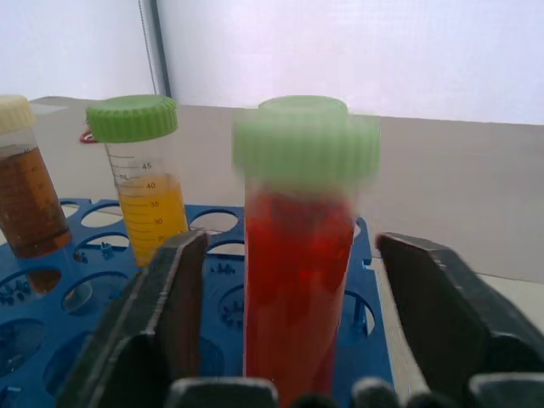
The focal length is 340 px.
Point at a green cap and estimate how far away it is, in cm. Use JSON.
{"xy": [133, 118], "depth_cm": 12.1}
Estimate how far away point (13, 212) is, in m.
0.154
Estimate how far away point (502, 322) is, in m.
0.060
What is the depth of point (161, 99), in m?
0.137
